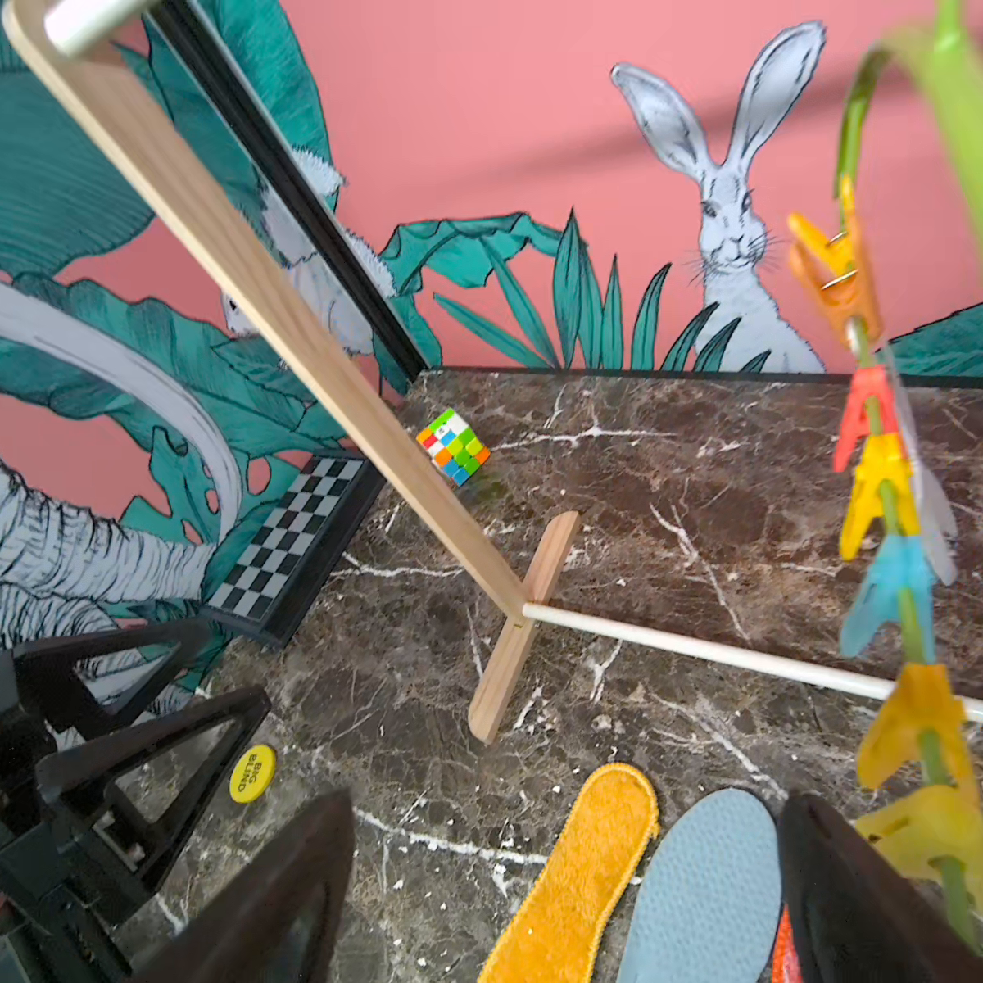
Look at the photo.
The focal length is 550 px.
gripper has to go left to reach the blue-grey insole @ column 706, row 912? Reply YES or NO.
NO
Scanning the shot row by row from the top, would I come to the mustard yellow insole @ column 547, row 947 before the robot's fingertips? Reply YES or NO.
NO
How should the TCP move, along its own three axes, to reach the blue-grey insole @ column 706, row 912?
0.093 meters to the right, 0.287 meters down, 0.145 meters forward
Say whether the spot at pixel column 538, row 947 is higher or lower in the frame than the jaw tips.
Lower
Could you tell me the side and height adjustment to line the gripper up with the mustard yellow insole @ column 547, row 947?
0.009 meters to the left, 0.323 meters down
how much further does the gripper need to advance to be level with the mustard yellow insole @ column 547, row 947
About 0.144 meters
